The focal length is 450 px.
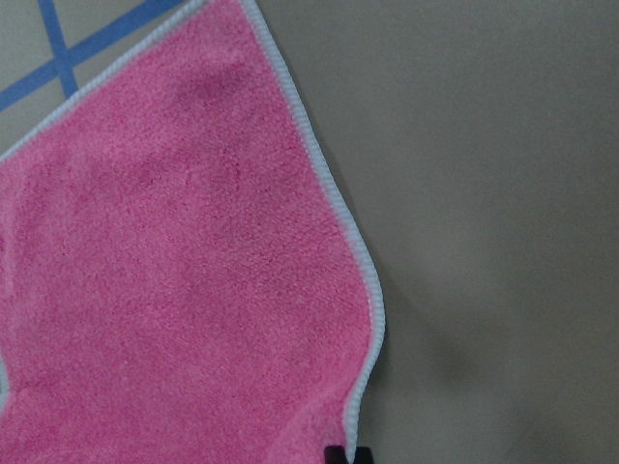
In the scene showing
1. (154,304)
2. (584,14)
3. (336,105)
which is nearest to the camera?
(584,14)

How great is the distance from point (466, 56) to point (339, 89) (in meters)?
0.050

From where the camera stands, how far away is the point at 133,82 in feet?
0.724

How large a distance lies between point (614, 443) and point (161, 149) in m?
0.225

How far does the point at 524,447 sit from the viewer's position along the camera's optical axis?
17.3 centimetres

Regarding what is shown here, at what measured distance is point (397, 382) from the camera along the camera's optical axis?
188 mm

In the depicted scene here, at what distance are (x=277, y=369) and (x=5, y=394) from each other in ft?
0.650

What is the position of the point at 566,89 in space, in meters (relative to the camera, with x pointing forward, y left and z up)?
(0.156, -0.090, 0.050)

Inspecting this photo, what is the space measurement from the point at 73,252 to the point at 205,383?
0.342 ft

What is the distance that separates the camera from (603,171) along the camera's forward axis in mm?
155

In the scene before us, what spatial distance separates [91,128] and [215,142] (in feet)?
0.251

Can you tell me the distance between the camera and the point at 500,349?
172 mm

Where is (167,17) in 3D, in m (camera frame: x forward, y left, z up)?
(0.213, 0.068, 0.102)

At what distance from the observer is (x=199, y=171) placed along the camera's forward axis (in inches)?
8.32

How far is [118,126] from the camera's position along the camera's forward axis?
227mm

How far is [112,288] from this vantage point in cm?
23.7

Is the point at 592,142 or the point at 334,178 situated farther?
the point at 334,178

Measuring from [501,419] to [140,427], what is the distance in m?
0.180

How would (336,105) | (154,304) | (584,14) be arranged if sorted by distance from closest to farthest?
(584,14) < (336,105) < (154,304)

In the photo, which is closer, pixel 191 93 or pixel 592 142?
pixel 592 142

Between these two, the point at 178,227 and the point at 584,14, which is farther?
the point at 178,227

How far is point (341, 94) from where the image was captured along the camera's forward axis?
0.609 feet

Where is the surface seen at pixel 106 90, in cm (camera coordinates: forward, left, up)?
(22.8, 10.4, 7.2)
